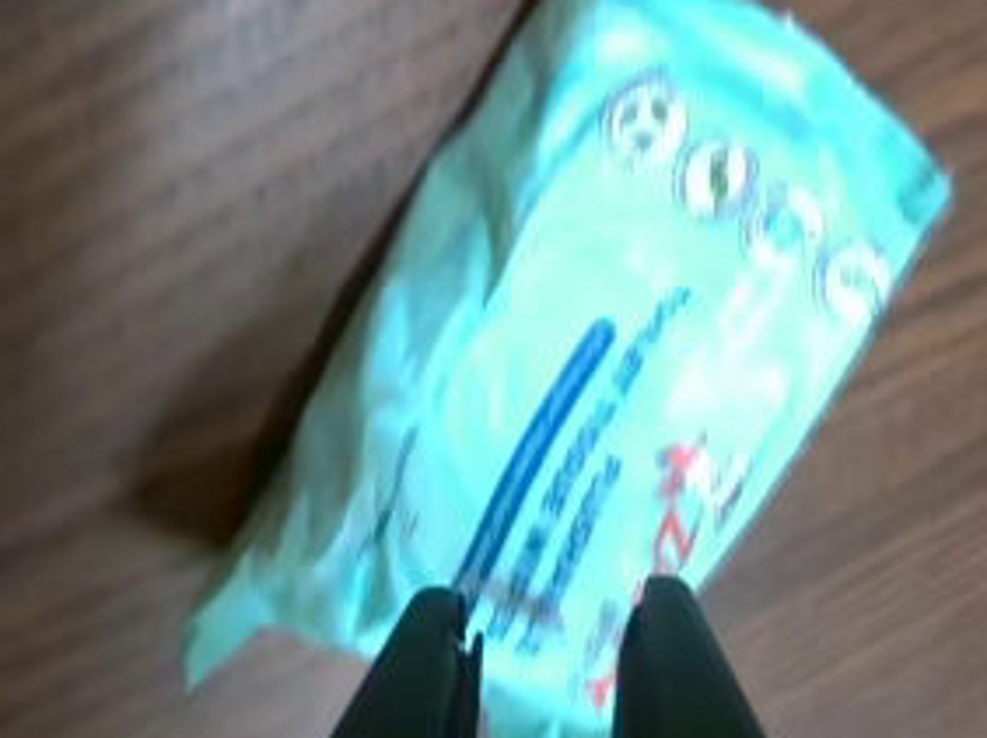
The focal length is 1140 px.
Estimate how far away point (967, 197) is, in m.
0.214
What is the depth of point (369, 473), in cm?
15.6
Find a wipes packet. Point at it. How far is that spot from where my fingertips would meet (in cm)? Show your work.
Where the fingertips would meet: at (477, 650), depth ≈ 9.5 cm
Wipes packet: at (680, 197), depth ≈ 16.4 cm
Ahead = object depth − fingertip depth = 16.4 − 9.5 = 6.9 cm
Right of the fingertips ≈ 2.9 cm
Down from the fingertips ≈ -4.1 cm
Straight-line distance = √(ahead² + right² + down²) = √(6.9² + 2.9² + (-4.1)²) = 8.5 cm
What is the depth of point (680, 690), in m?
0.070
